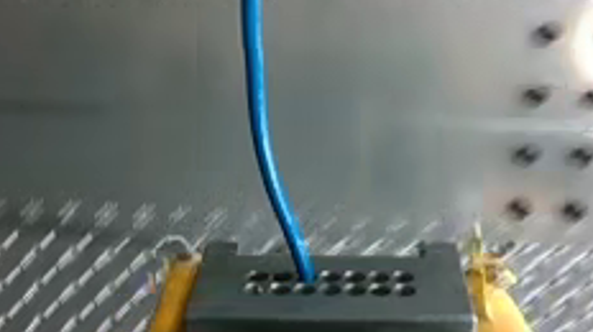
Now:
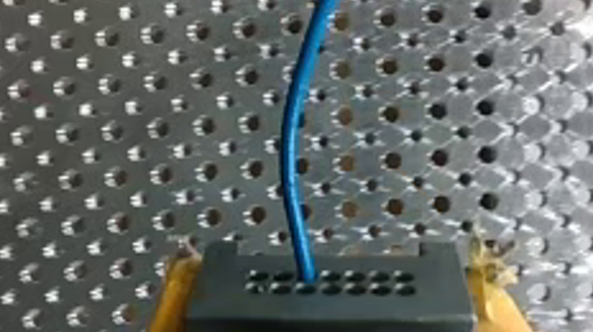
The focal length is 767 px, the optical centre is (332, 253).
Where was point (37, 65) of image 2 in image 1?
out of view
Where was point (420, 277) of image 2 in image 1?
on the gripper
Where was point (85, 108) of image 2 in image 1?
out of view
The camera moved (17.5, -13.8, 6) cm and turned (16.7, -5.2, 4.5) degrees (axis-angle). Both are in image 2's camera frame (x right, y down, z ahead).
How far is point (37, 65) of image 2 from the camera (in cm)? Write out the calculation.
In image 1: out of view, so can't triangulate
Depth ~ 35.0 cm
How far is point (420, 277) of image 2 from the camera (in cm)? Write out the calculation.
In image 1: it moves with the camera, so can't triangulate
Depth ~ 11.8 cm
